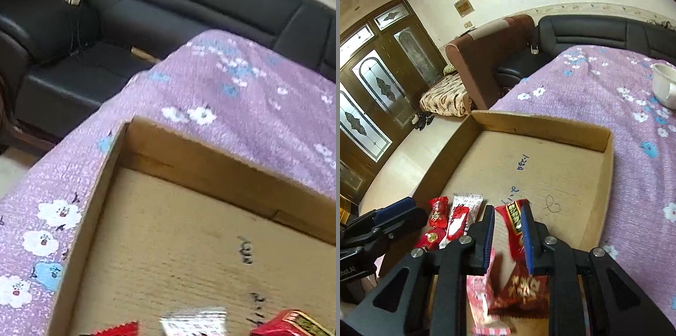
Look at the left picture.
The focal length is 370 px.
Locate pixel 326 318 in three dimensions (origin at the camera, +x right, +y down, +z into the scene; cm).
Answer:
(10.7, 9.8, 21.8)

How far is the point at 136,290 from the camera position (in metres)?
0.188

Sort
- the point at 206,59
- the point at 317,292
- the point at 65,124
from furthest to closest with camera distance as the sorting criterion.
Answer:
the point at 65,124, the point at 206,59, the point at 317,292

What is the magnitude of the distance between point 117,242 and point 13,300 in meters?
0.069

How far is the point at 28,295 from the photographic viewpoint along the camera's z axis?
165 millimetres

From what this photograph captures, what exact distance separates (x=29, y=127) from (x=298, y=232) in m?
1.102

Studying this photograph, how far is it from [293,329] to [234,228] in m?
0.088

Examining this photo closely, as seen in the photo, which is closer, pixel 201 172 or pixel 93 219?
pixel 93 219

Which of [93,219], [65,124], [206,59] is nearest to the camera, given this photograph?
[93,219]

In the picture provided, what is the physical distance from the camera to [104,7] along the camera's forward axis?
1.378 meters

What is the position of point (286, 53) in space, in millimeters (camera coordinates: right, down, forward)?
(448, -466, 1363)

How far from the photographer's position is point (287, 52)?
136.1 centimetres

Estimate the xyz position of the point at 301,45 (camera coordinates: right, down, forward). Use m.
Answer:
(0.502, -0.498, 1.343)

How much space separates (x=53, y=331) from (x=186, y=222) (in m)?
0.128

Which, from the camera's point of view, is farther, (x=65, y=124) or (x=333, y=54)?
(x=333, y=54)

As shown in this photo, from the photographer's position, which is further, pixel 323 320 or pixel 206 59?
pixel 206 59

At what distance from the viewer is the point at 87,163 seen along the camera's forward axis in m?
0.259

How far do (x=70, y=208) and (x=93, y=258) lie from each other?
39mm

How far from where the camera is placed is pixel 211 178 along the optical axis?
26.3cm

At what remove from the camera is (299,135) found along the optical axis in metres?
0.430

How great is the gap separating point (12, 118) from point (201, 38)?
830 mm

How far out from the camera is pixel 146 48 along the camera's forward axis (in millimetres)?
1391

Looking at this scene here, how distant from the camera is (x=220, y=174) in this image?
0.261 metres
